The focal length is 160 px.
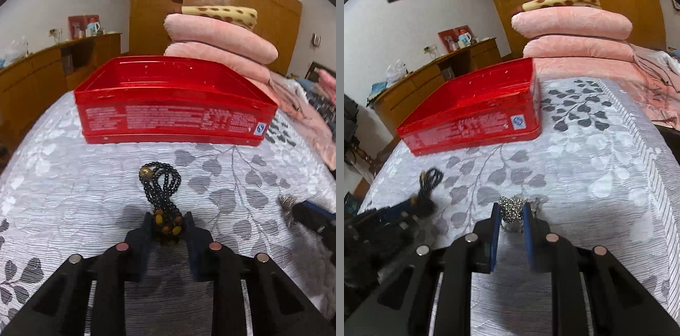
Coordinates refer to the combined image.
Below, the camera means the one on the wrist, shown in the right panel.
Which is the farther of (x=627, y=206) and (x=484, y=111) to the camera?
(x=484, y=111)

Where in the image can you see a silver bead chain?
(511, 211)

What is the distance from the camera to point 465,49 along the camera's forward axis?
5.380 feet

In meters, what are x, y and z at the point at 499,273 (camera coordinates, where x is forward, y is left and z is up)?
(0.110, 0.010, -0.087)

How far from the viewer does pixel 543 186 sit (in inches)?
6.08

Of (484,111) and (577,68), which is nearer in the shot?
(484,111)

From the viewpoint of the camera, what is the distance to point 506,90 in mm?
355

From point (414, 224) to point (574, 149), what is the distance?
0.626 feet

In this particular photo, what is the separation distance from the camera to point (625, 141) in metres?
0.158

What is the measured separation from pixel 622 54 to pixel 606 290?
3.043 ft

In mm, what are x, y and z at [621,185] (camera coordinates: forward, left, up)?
(128, -107, -17)

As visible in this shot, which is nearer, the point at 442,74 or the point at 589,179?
the point at 589,179

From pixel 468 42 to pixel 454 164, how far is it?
2385 mm

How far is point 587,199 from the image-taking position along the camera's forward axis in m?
0.131

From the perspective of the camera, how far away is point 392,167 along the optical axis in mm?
278

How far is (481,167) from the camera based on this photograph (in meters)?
0.198

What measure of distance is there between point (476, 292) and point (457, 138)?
197mm

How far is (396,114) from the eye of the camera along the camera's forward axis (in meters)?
1.159
